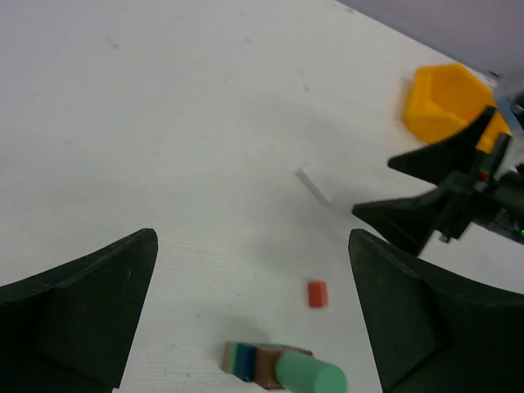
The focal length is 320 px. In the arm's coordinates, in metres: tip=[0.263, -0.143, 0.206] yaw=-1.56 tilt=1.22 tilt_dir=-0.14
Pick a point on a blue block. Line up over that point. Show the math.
Blue block: at (246, 352)
Going straight down, the gripper lands at: (176, 285)
Gap right in the image ≈ 0.060 m
Gap up in the image ≈ -0.061 m
Image right, in the arm's axes = (cos(yaw), sin(yaw)) = (cos(-1.56), sin(-1.56)) = (0.011, -1.000)
Image up, in the arm's axes = (-sin(yaw), cos(yaw)) = (1.000, 0.011)
Move = gap right * image right + gap up * image up = 0.060 * (0.011, -1.000) + (-0.061) * (1.000, 0.011) = (-0.060, -0.061) m
New position = tip + move = (0.263, -0.143) + (-0.060, -0.061) = (0.203, -0.204) m
Length of the move = sqrt((-0.060)^2 + (-0.061)^2) = 0.086 m
Lined up before moving (within 0.02 m)? 0.086 >= 0.02, so no
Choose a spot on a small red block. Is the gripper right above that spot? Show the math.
Small red block: at (317, 288)
Going straight down, the gripper lands at: (176, 285)
Gap right in the image ≈ 0.161 m
Gap up in the image ≈ 0.001 m
Image right, in the arm's axes = (cos(yaw), sin(yaw)) = (cos(-1.56), sin(-1.56)) = (0.011, -1.000)
Image up, in the arm's axes = (-sin(yaw), cos(yaw)) = (1.000, 0.011)
Move = gap right * image right + gap up * image up = 0.161 * (0.011, -1.000) + 0.001 * (1.000, 0.011) = (0.003, -0.161) m
New position = tip + move = (0.263, -0.143) + (0.003, -0.161) = (0.266, -0.304) m
Length of the move = sqrt(0.003^2 + (-0.161)^2) = 0.161 m
Lined up (within 0.02 m)? 0.161 >= 0.02, so no
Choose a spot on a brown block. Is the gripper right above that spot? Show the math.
Brown block: at (268, 354)
Going straight down, the gripper lands at: (176, 285)
Gap right in the image ≈ 0.068 m
Gap up in the image ≈ -0.060 m
Image right, in the arm's axes = (cos(yaw), sin(yaw)) = (cos(-1.56), sin(-1.56)) = (0.011, -1.000)
Image up, in the arm's axes = (-sin(yaw), cos(yaw)) = (1.000, 0.011)
Move = gap right * image right + gap up * image up = 0.068 * (0.011, -1.000) + (-0.060) * (1.000, 0.011) = (-0.059, -0.069) m
New position = tip + move = (0.263, -0.143) + (-0.059, -0.069) = (0.204, -0.212) m
Length of the move = sqrt((-0.059)^2 + (-0.069)^2) = 0.091 m
Lined up (within 0.02 m)? 0.091 >= 0.02, so no
